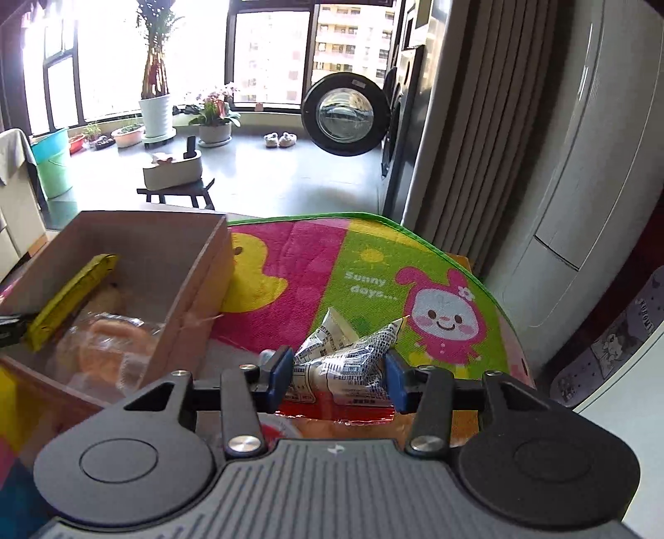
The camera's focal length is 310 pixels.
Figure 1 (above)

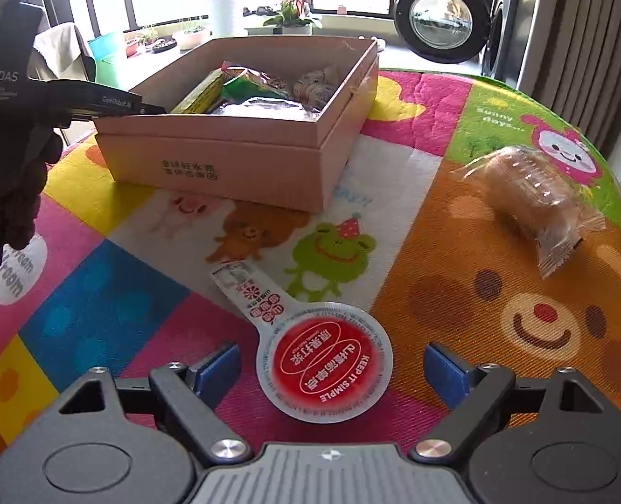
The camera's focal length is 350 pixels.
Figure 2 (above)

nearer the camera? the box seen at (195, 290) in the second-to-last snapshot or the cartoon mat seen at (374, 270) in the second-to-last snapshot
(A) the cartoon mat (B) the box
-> (B) the box
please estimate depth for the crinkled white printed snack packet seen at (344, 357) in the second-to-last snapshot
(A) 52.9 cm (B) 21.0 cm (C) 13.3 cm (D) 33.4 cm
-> (C) 13.3 cm
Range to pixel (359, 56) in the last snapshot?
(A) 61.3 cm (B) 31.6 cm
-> (B) 31.6 cm
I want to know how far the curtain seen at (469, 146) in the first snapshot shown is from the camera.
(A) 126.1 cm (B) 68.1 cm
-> (B) 68.1 cm
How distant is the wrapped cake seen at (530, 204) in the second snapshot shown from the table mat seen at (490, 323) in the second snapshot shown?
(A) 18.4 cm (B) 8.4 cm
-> (B) 8.4 cm
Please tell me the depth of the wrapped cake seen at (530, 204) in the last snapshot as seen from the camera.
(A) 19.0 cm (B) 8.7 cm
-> (A) 19.0 cm
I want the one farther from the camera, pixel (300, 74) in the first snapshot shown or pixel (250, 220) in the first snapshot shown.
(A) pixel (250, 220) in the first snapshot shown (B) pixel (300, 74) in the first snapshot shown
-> (B) pixel (300, 74) in the first snapshot shown
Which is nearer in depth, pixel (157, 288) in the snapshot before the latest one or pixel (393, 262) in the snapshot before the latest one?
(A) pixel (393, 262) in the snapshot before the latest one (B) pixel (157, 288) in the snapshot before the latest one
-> (B) pixel (157, 288) in the snapshot before the latest one
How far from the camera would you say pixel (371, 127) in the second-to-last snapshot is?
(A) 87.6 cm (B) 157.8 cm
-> (B) 157.8 cm
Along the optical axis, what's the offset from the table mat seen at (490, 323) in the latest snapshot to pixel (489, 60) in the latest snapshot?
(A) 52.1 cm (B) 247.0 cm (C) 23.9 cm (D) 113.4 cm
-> (D) 113.4 cm
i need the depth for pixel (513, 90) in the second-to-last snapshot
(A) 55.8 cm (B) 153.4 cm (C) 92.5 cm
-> (A) 55.8 cm
